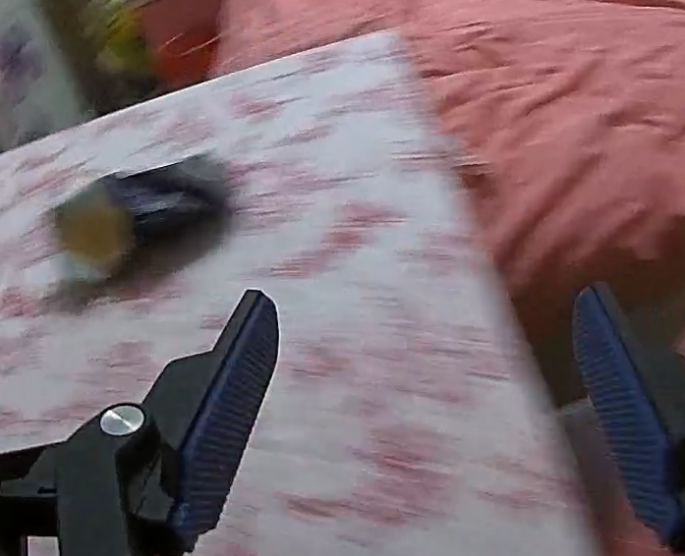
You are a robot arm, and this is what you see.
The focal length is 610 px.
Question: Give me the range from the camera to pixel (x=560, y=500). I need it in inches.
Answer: Roughly 6.9 in

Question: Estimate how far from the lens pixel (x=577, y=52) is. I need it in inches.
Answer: Roughly 32.0 in

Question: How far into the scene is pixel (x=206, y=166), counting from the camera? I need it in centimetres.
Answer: Roughly 31.3 cm

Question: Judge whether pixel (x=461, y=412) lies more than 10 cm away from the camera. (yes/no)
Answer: Yes

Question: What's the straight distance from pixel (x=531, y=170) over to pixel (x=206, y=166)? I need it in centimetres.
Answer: Roughly 43.1 cm

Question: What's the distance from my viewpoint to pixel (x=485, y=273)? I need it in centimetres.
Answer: Roughly 24.9 cm

